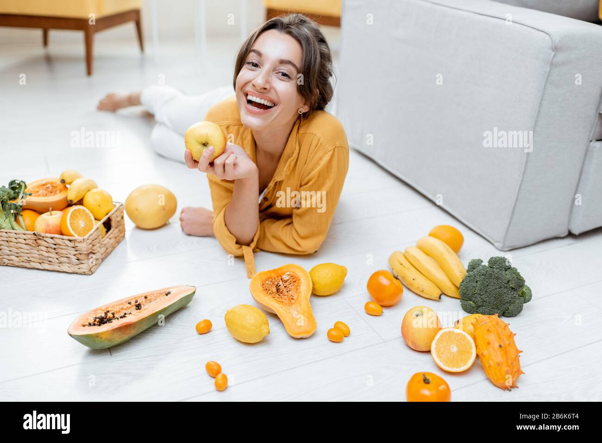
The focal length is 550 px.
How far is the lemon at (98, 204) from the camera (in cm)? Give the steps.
Opposite edges: (89, 190), (108, 213)
Real span ≈ 8.3 cm
Span in pixels = √((108 − 89)² + (213 − 190)²) = 30 px
Depth = focal length × real span / span in pixels = 550 × 8.3 / 30 = 152.2 cm
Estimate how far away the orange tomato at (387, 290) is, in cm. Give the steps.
Opposite edges: (385, 269), (385, 307)
Real span ≈ 9.2 cm
Span in pixels = 307 − 269 = 38 px
Depth = focal length × real span / span in pixels = 550 × 9.2 / 38 = 133.2 cm
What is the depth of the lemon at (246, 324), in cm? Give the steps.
Opposite edges: (225, 324), (269, 324)
Real span ≈ 9.7 cm
Span in pixels = 269 − 225 = 44 px
Depth = focal length × real span / span in pixels = 550 × 9.7 / 44 = 121.2 cm
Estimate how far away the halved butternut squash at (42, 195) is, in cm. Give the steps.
Opposite edges: (22, 201), (68, 201)
Real span ≈ 12.7 cm
Span in pixels = 68 − 22 = 46 px
Depth = focal length × real span / span in pixels = 550 × 12.7 / 46 = 151.8 cm
